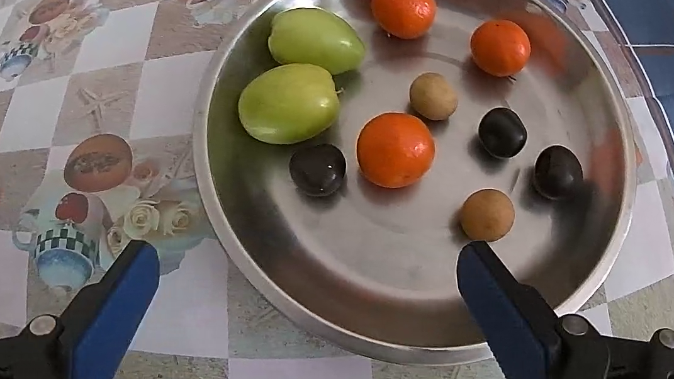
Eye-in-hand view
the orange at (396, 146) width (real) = 3.6 cm
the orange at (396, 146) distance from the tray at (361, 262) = 5.7 cm
